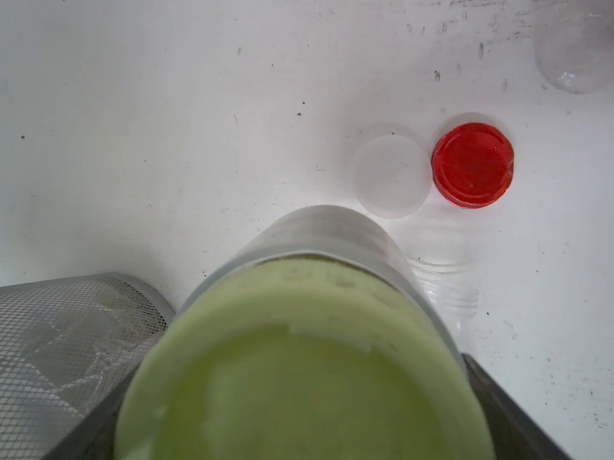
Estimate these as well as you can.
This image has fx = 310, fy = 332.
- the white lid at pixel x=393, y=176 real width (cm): 7
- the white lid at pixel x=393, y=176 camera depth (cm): 27
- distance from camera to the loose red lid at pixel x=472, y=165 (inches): 10
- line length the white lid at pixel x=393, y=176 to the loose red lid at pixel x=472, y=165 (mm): 62
